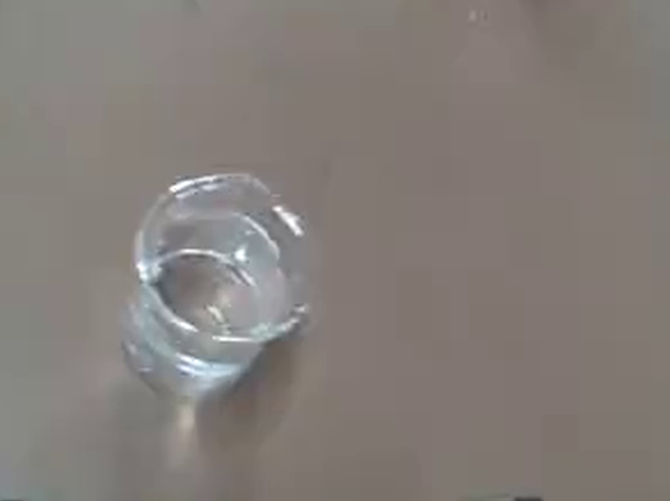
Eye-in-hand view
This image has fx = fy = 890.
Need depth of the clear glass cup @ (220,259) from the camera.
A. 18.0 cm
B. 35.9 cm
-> B
